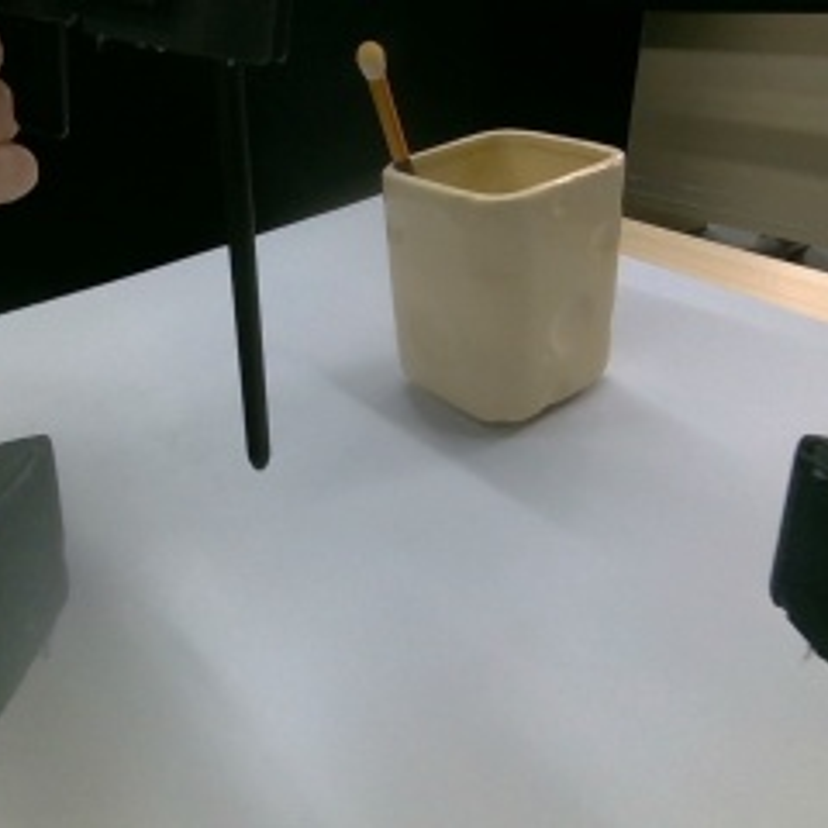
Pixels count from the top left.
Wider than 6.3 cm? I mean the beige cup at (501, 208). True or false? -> true
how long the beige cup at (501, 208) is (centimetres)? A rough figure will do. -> 14
